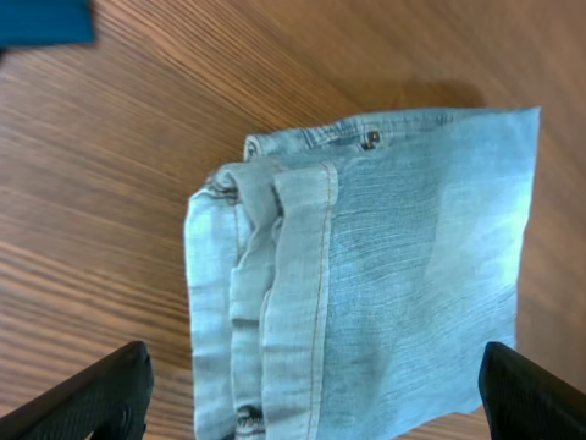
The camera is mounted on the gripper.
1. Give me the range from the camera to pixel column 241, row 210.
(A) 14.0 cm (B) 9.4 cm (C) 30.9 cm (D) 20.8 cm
D
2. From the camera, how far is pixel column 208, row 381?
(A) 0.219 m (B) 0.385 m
A
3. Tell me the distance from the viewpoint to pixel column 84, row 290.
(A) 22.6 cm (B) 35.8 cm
A
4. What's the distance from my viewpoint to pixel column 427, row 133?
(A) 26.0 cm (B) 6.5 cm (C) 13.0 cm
A
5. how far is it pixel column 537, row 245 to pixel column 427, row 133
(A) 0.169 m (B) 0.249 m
B
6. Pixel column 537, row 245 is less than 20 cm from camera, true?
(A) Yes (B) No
B
